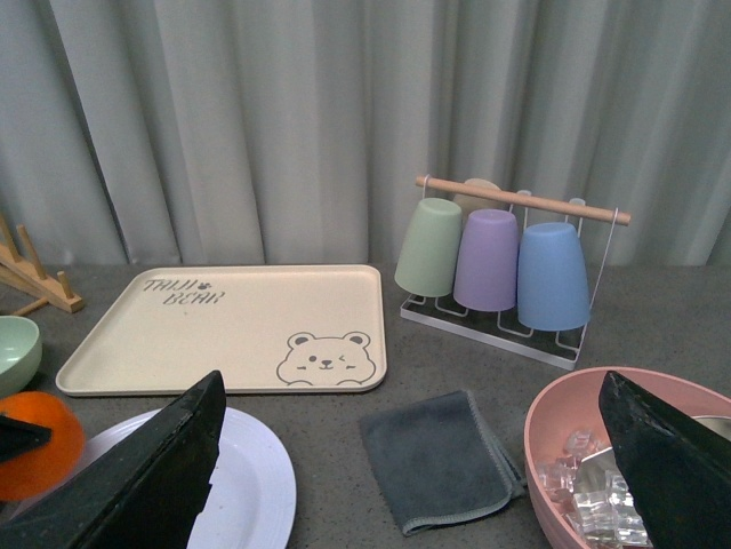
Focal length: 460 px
In the wrist camera image, pointing straight at the orange at (x=31, y=474) requires the gripper to move down.
The side of the gripper that the orange at (x=31, y=474) is on is the left.
Along where the gripper points, the separation between its tips and the orange at (x=31, y=474) is 14.9 centimeters.
